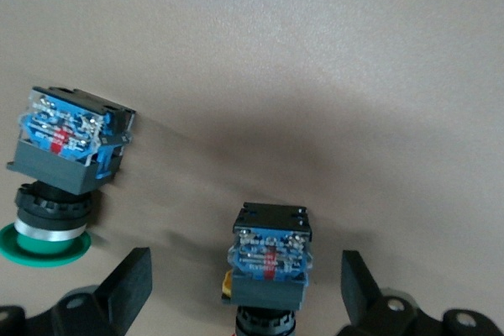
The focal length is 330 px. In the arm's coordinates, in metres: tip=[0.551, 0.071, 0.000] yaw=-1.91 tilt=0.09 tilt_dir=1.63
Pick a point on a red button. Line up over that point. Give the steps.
Red button: at (269, 269)
Going straight down, the gripper lands at: (249, 258)
Error right in the image ≈ 0.012 m
Error up in the image ≈ 0.006 m, ignoring height (the point only appears below the landing spot because of the viewpoint)
Image right, in the arm's axes = (cos(yaw), sin(yaw)) = (cos(-1.91), sin(-1.91)) = (-0.333, -0.943)
Image up, in the arm's axes = (-sin(yaw), cos(yaw)) = (0.943, -0.333)
Move = error right * image right + error up * image up = 0.012 * (-0.333, -0.943) + 0.006 * (0.943, -0.333) = (0.002, -0.013) m
Goal = tip + move = (0.551, 0.071) + (0.002, -0.013) = (0.553, 0.058) m
Distance to move = sqrt(0.002^2 + (-0.013)^2) = 0.013 m
Lined up to begin with (within 0.02 m)? 0.013 < 0.02, so yes
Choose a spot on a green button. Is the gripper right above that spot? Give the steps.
Green button: at (62, 168)
Going straight down, the gripper lands at: (249, 258)
Error right in the image ≈ -0.076 m
Error up in the image ≈ 0.051 m
Image right, in the arm's axes = (cos(yaw), sin(yaw)) = (cos(-1.91), sin(-1.91)) = (-0.333, -0.943)
Image up, in the arm's axes = (-sin(yaw), cos(yaw)) = (0.943, -0.333)
Move = error right * image right + error up * image up = -0.076 * (-0.333, -0.943) + 0.051 * (0.943, -0.333) = (0.073, 0.055) m
Goal = tip + move = (0.551, 0.071) + (0.073, 0.055) = (0.624, 0.126) m
Distance to move = sqrt(0.073^2 + 0.055^2) = 0.091 m
Lined up (within 0.02 m)? 0.091 >= 0.02, so no
